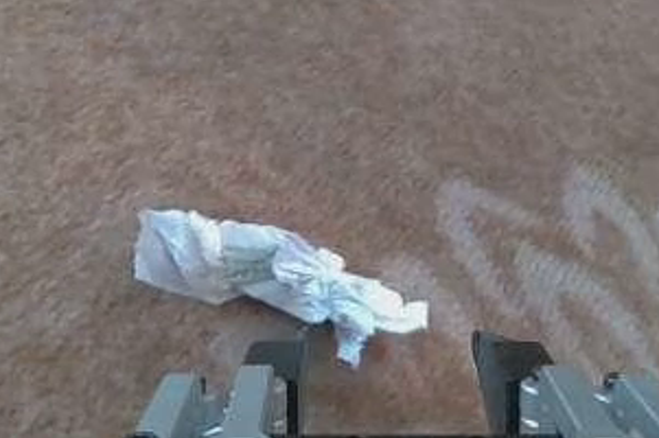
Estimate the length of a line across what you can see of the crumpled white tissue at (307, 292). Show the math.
Actual size ≈ 7.9 cm
Edges: (139, 226), (406, 332)
Size in pixels = √((406 − 139)² + (332 − 226)²) = 287 px
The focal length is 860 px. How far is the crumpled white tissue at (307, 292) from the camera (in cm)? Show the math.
Distance from the camera = focal length × actual size ÷ size in pixels = 860 × 7.9 ÷ 287 = 23.7 cm
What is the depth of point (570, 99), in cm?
35.9
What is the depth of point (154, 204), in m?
0.245
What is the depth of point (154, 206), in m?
0.245
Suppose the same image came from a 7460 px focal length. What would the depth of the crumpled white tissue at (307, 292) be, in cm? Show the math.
Distance from the camera = focal length × actual size ÷ size in pixels = 7460 × 7.9 ÷ 287 = 205.3 cm
